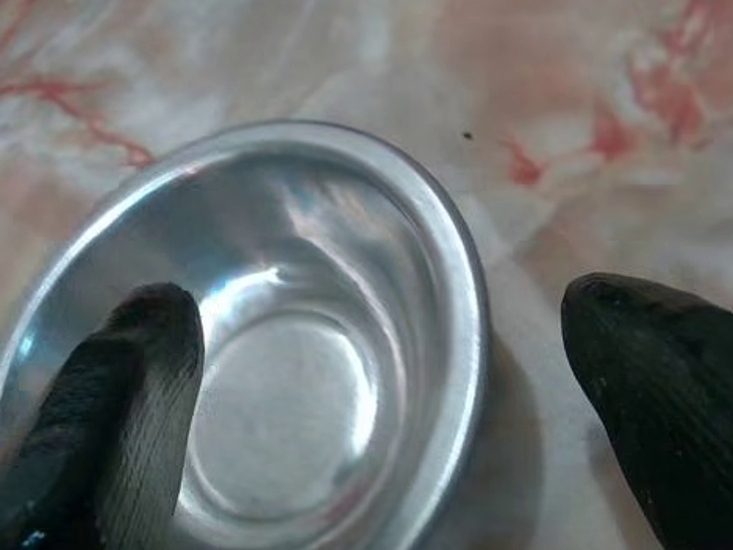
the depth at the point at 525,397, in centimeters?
14.4 cm
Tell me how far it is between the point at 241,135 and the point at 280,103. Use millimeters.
76 mm
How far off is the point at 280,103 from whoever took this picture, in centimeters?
23.2 cm
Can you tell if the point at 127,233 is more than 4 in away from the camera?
yes
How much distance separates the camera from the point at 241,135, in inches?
6.4 in
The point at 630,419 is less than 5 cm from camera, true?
no
